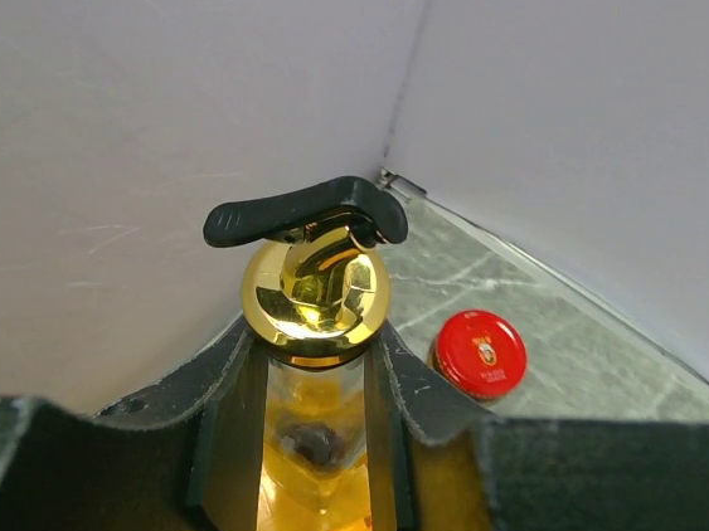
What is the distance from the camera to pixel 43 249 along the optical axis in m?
0.256

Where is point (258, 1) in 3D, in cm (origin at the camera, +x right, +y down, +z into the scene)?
(-5.4, -14.9, 27.4)

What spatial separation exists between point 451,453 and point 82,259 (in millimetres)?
302

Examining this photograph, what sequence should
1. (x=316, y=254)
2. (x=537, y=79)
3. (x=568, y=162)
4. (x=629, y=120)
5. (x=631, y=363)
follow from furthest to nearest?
1. (x=631, y=363)
2. (x=568, y=162)
3. (x=537, y=79)
4. (x=629, y=120)
5. (x=316, y=254)

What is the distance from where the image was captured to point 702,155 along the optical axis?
397 millimetres

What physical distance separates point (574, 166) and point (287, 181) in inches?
10.84

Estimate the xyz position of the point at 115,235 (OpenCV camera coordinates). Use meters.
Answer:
(-0.145, -0.018, 0.294)

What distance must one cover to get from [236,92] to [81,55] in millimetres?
109

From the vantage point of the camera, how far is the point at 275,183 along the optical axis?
1.366 feet

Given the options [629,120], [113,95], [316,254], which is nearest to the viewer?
[316,254]

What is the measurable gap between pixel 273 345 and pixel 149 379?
387 mm

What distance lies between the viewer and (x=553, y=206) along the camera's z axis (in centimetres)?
52.5

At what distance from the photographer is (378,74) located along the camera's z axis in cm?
45.5

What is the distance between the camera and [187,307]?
42.1 cm

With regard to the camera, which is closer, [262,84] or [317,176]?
[262,84]

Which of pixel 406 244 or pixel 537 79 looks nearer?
pixel 537 79

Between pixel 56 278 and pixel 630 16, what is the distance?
1.417ft

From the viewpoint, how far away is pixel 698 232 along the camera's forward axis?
0.440 metres

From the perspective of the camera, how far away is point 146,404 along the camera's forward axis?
77mm

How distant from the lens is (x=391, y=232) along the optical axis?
0.094 metres

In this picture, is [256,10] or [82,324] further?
[82,324]

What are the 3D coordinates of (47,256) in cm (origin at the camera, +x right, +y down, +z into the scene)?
(-16.6, -0.5, 26.1)

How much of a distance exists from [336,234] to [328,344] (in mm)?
26
